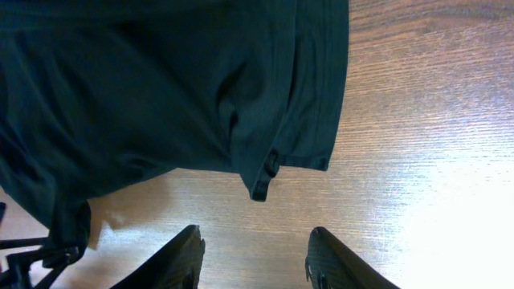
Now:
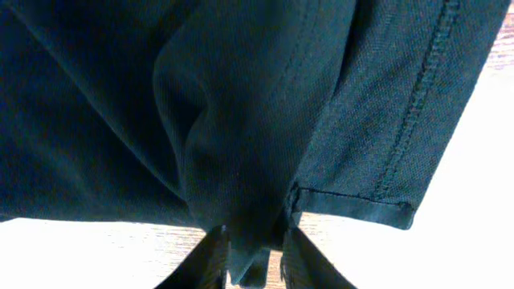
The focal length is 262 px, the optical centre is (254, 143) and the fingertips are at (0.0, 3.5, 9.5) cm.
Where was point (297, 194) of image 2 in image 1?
[277, 156]
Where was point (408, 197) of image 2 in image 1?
[324, 155]
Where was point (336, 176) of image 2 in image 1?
[294, 149]
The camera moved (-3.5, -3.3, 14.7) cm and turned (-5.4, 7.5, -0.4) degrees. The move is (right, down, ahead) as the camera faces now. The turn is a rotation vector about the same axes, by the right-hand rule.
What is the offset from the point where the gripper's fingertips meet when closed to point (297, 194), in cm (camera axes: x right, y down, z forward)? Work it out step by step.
In image 1: (277, 156)
Lens distortion: small
With the camera's turn undone = (277, 156) rotated by (5.4, -7.5, 0.4) degrees = (243, 131)
Parallax in y = 131 - 194 = -63 px
Pixels from centre = 131 - 143 = -12 px
Depth = (focal length * move down - pixels from centre * move ahead) / parallax = (262 * (-3.3) - (-12) * 14.7) / (-63) = (-864.6 - (-176.4)) / (-63) = -688.2 / (-63) = 10.9 cm
Right of the camera = (x - centre x) * depth / focal length = (297 - 254) * 10.9 / 262 = 1.8 cm
Down from the camera = (y - centre y) * depth / focal length = (194 - 143) * 10.9 / 262 = 2.1 cm
From the fingertips = (right, down, depth) - fingertips = (1.8, 2.1, 10.9) - (0.0, 3.5, 9.5) = (1.8, -1.4, 1.4) cm
Between the fingers? no
